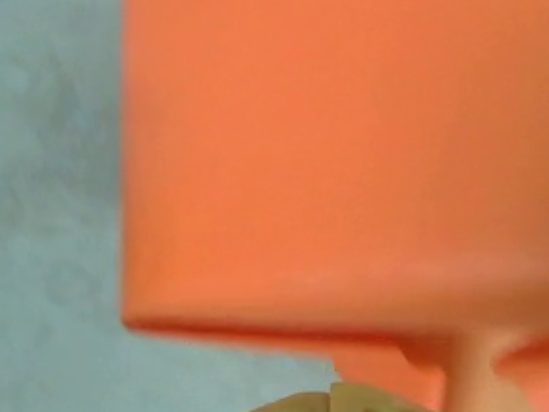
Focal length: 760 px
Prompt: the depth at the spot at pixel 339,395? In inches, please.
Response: 3.5 inches.

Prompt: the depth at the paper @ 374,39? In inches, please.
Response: 5.5 inches.

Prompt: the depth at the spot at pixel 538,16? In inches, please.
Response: 4.5 inches.

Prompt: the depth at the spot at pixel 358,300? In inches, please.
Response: 5.6 inches.

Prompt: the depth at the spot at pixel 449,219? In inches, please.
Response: 5.0 inches.

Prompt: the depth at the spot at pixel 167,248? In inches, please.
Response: 7.3 inches.

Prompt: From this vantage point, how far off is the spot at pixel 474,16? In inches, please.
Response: 4.9 inches.

